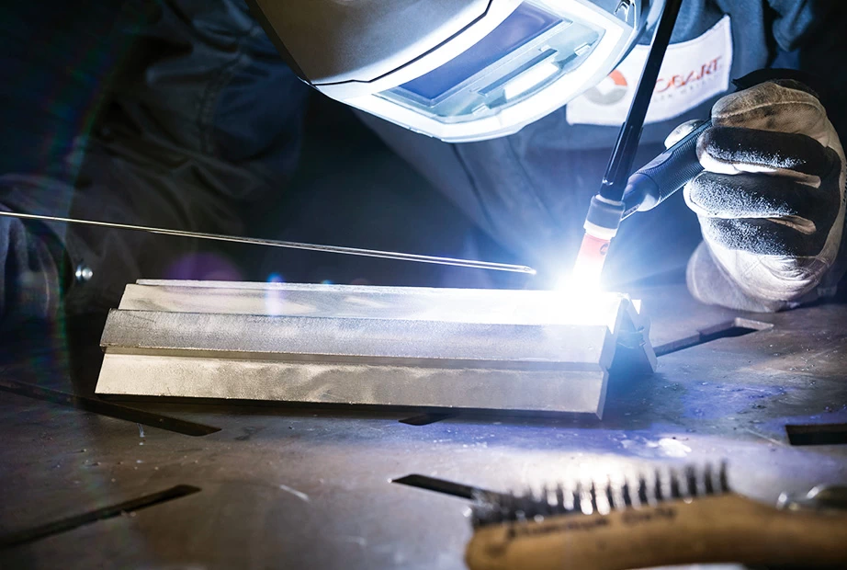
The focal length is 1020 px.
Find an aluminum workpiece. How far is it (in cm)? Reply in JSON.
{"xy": [372, 345], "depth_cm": 43.4}
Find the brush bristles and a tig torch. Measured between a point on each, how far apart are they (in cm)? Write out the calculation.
Brush bristles: at (600, 495), depth ≈ 31.2 cm
Tig torch: at (636, 199), depth ≈ 44.6 cm
Gap in the image plane ≈ 10.9 cm
Depth gap = 44.6 − 31.2 = 13.4 cm
Straight-line distance = √(gap in the image plane² + depth gap²) = √(10.9² + 13.4²) = 17.3 cm
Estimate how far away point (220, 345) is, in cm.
44.7
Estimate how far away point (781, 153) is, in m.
0.468
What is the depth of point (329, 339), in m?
0.439
